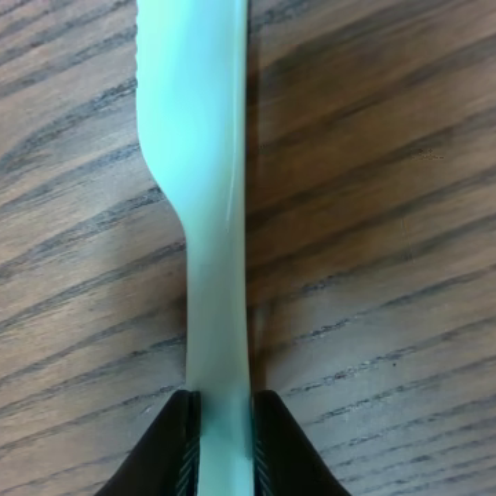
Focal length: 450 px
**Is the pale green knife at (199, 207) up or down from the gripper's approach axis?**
Move up.

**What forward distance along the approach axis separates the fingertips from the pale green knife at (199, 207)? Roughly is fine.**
1 cm more.

